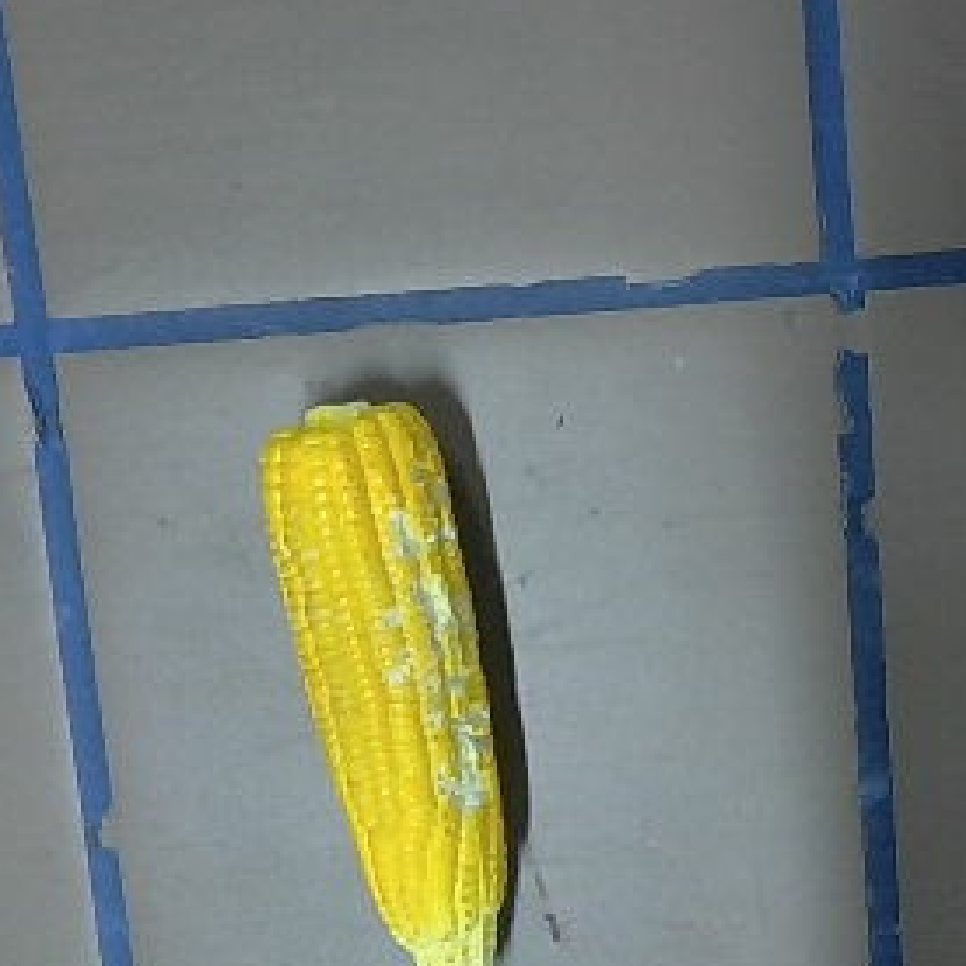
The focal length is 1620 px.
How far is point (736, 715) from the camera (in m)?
0.491
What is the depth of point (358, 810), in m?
0.454
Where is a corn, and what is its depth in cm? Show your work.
Pixel: (369, 565)
Edge pixels: (317, 726), (485, 691)
Span in pixels = sqrt((485 - 317)^2 + (726 - 691)^2) = 172 px
Actual span ≈ 4.7 cm
Depth = focal length * actual span / span in pixels = 1620 * 4.7 / 172 = 44.3 cm
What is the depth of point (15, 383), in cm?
48.0
